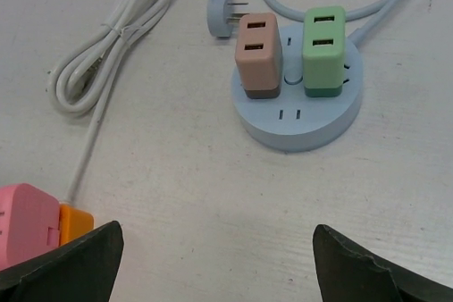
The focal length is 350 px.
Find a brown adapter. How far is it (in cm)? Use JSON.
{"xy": [258, 49], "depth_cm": 23.1}
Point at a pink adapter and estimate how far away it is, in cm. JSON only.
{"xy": [21, 232], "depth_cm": 23.3}
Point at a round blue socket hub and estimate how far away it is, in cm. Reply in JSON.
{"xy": [294, 121], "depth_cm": 25.4}
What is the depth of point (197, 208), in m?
0.286
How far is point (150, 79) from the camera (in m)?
0.345
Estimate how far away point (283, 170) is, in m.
0.275
